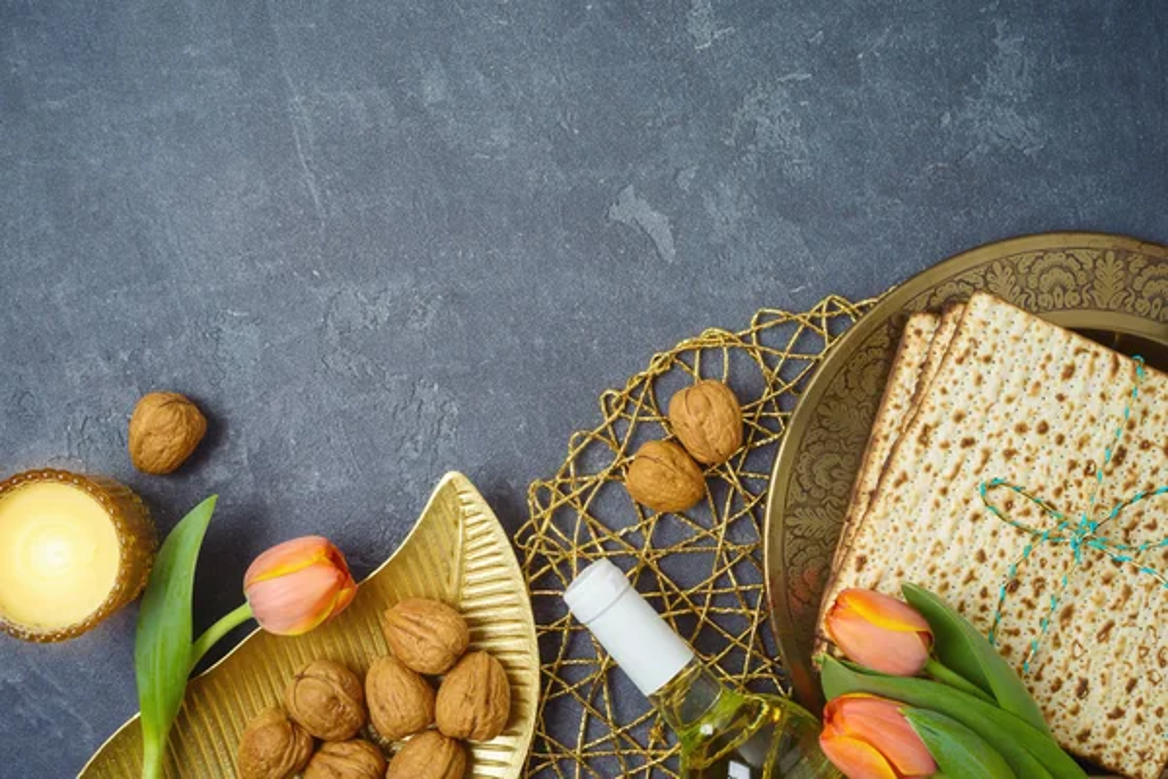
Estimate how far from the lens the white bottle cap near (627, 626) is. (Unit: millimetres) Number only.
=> 634
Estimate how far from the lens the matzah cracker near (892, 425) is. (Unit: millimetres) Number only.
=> 744
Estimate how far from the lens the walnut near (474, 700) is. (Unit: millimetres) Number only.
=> 731
